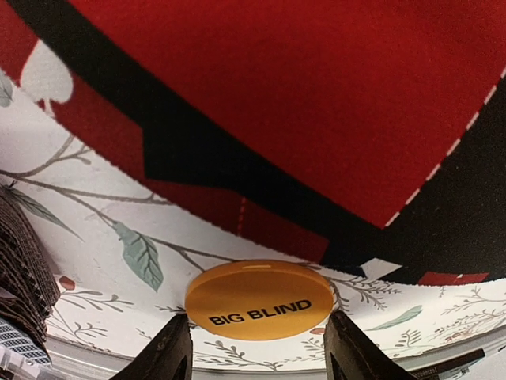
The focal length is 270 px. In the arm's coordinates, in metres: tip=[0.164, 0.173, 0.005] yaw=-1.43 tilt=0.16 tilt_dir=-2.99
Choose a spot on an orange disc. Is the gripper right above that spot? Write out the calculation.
Orange disc: pixel (251, 300)
Where the gripper would land: (257, 326)
Offset right in the picture ≈ -0.002 m
Offset up in the picture ≈ 0.023 m
Picture right, in the arm's axes = (cos(yaw), sin(yaw)) = (cos(-1.43), sin(-1.43)) = (0.140, -0.990)
Picture up, in the arm's axes = (-sin(yaw), cos(yaw)) = (0.990, 0.140)
Move = offset right * picture right + offset up * picture up = -0.002 * (0.140, -0.990) + 0.023 * (0.990, 0.140) = (0.022, 0.005) m
New position = tip + move = (0.164, 0.173) + (0.022, 0.005) = (0.186, 0.178) m
Distance to move = sqrt(0.022^2 + 0.005^2) = 0.023 m
Lined up (within 0.02 m)? 0.023 >= 0.02, so no
